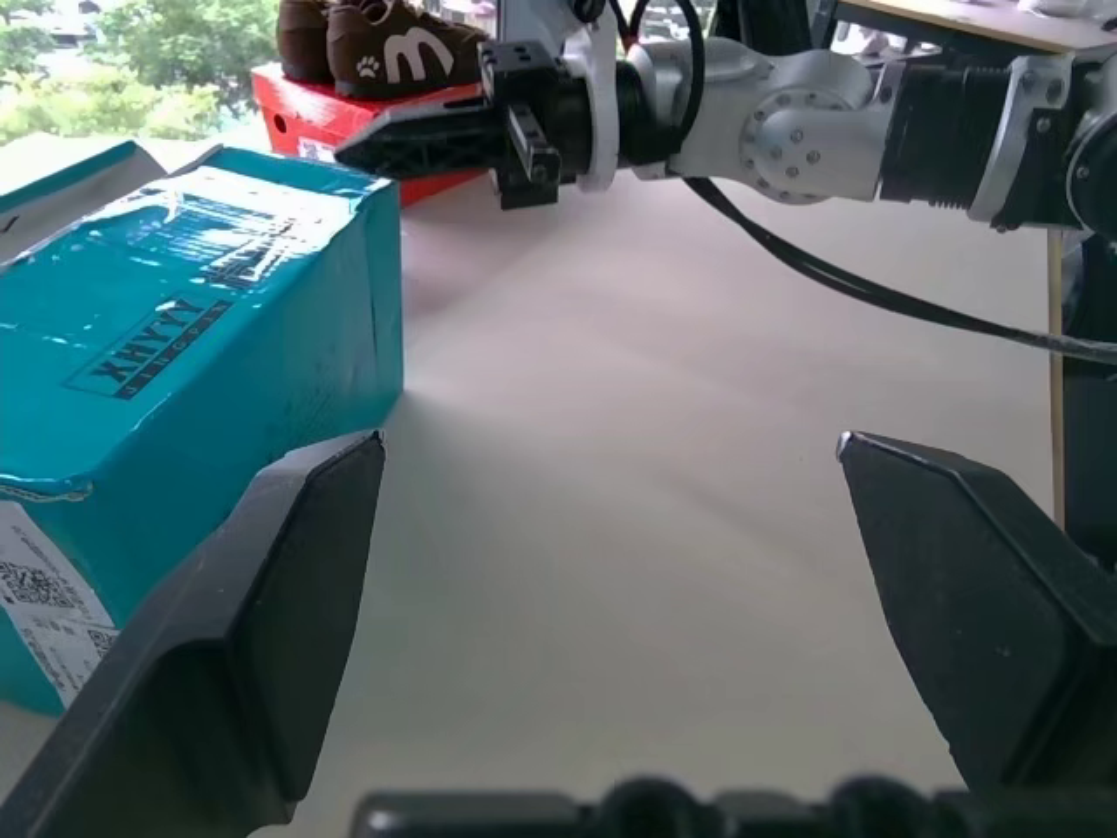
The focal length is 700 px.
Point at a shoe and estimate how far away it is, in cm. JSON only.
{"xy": [308, 48], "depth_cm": 43.6}
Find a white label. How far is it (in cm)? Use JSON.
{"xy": [60, 618], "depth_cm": 17.8}
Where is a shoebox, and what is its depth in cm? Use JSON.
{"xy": [203, 330], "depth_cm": 19.3}
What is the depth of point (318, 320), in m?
0.244
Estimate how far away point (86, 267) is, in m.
0.210
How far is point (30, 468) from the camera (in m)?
0.150
